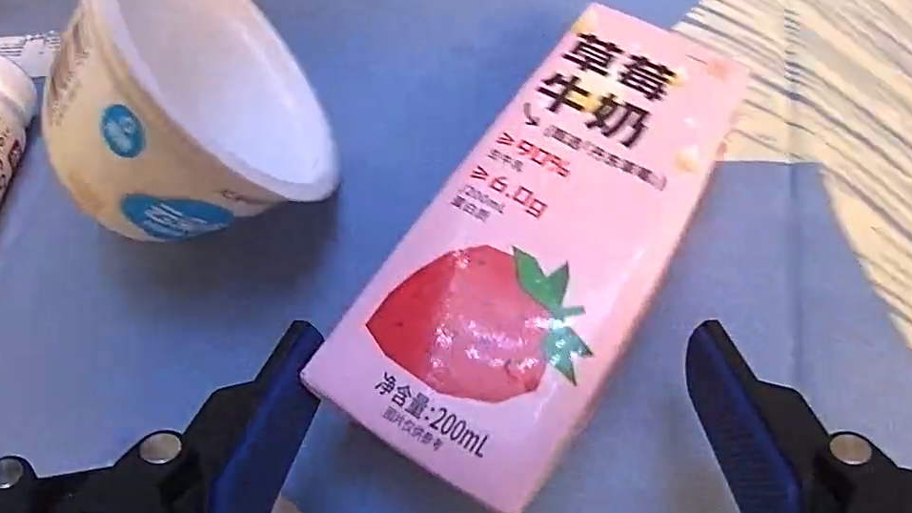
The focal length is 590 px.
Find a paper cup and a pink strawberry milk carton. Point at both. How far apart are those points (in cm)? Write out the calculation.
Paper cup: at (184, 119), depth ≈ 10.6 cm
Pink strawberry milk carton: at (480, 347), depth ≈ 10.2 cm
Offset across the image ≈ 7.4 cm
Depth offset = 10.6 - 10.2 = 0.4 cm
Total distance = √(offset across the image² + depth offset²) = √(7.4² + 0.4²) = 7.4 cm
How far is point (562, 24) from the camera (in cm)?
19.2
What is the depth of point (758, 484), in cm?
7.6
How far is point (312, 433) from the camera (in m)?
0.129
